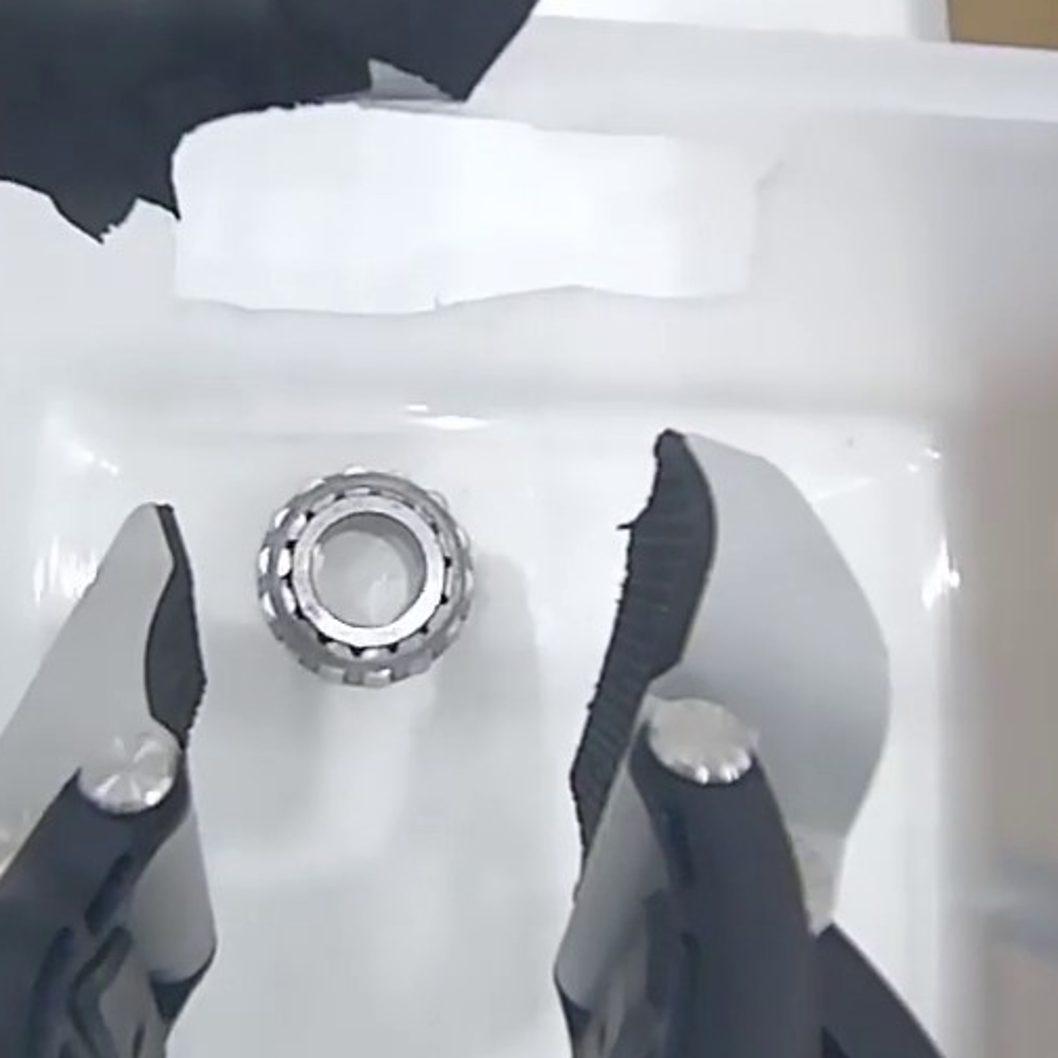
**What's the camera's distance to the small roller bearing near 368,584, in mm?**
176 millimetres

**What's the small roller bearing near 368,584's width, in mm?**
35 millimetres

